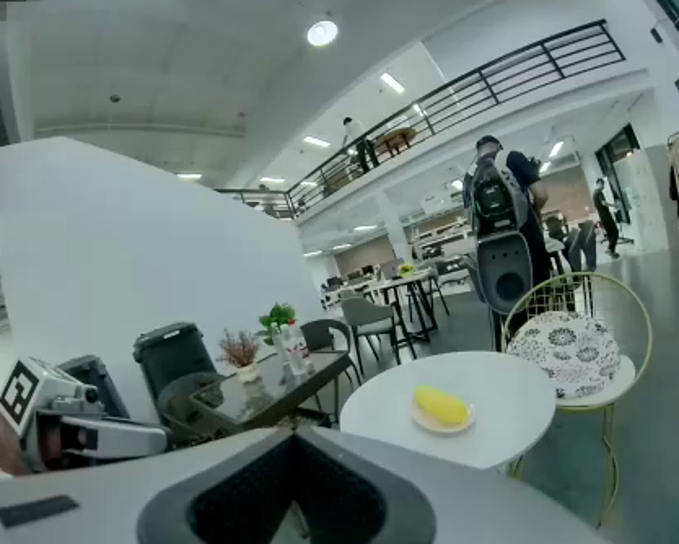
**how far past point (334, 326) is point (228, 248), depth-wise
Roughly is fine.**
Approx. 0.8 metres.

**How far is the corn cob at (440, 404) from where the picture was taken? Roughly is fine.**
Approx. 0.4 metres.

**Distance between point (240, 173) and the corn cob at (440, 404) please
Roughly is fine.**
Approx. 7.3 metres.

